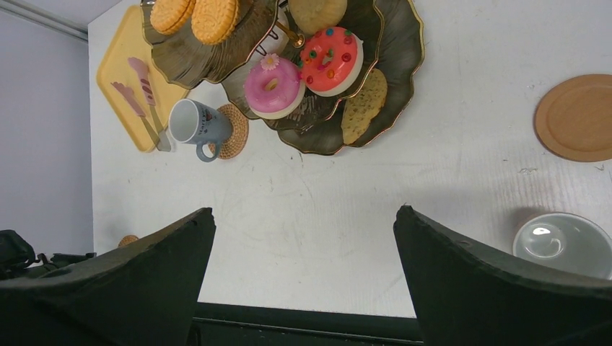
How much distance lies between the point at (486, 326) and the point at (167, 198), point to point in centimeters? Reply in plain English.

The Euclidean distance from the point at (486, 326) to the point at (167, 198) measures 64.3 cm.

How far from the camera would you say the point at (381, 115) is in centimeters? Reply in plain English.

The point at (381, 115) is at a depth of 38.7 cm.

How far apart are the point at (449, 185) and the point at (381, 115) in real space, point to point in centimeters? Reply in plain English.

The distance separating the point at (449, 185) and the point at (381, 115) is roughly 11.9 cm.

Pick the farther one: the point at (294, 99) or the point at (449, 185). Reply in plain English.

Depth comparison of the point at (294, 99) and the point at (449, 185): the farther is the point at (449, 185).

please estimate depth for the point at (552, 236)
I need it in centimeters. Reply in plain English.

Looking through the camera, the point at (552, 236) is about 31.4 cm away.

